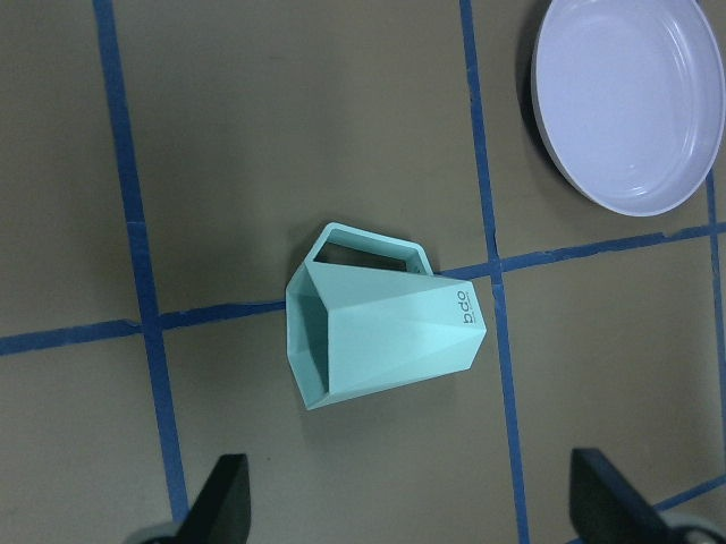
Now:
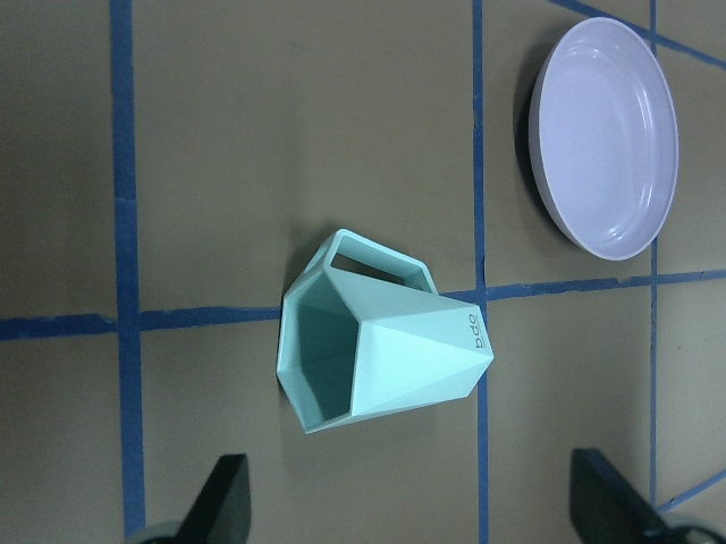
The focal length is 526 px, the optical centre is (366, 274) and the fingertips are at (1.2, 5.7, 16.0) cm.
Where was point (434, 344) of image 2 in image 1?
[412, 324]
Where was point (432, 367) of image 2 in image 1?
[414, 345]
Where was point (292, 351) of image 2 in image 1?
[298, 337]
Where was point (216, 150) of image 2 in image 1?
[210, 167]
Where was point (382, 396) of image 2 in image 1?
[362, 375]
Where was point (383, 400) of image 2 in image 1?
[364, 379]
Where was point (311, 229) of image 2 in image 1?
[308, 225]
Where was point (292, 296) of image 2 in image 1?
[292, 288]
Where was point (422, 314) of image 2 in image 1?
[399, 297]
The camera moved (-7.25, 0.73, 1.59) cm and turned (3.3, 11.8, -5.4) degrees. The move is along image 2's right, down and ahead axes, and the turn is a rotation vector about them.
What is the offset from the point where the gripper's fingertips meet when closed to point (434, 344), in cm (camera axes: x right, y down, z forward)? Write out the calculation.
Match in image 1: (412, 324)
Lens distortion: small
Without the rotation = (412, 324) rotated by (-3.3, -11.8, 5.4) degrees = (297, 354)
Shift in x = 297 − 434 = -137 px
Pixels from centre = 297 − 366 = -69 px
Depth = (focal length × move right − pixels from centre × move ahead) / shift = (526 × (-7.25) − (-69) × 1.59) / (-137) = (-3813.5 − (-109.71)) / (-137) = -3703.79 / (-137) = 27.0 cm
Right of the camera = (x − centre x) × depth / focal length = (434 − 366) × 27.0 / 526 = 3.5 cm
Down from the camera = (y − centre y) × depth / focal length = (344 − 274) × 27.0 / 526 = 3.6 cm
From the fingertips = (right, down, depth) − fingertips = (3.5, 3.6, 27.0) − (1.2, 5.7, 16.0) = (2.3, -2.1, 11.0) cm
Between the fingers? no
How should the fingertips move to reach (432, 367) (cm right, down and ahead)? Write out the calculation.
Match in image 1: (414, 345)
Lens distortion: small
Without the rotation = (414, 345) rotated by (-3.3, -11.8, 5.4) degrees = (297, 376)
Shift in x = 297 − 432 = -135 px
Pixels from centre = 297 − 366 = -69 px
Depth = (focal length × move right − pixels from centre × move ahead) / shift = (526 × (-7.25) − (-69) × 1.59) / (-135) = (-3813.5 − (-109.71)) / (-135) = -3703.79 / (-135) = 27.4 cm
Right of the camera = (x − centre x) × depth / focal length = (432 − 366) × 27.4 / 526 = 3.4 cm
Down from the camera = (y − centre y) × depth / focal length = (367 − 274) × 27.4 / 526 = 4.8 cm
From the fingertips = (right, down, depth) − fingertips = (3.4, 4.8, 27.4) − (1.2, 5.7, 16.0) = (2.2, -0.9, 11.4) cm
Between the fingers? no
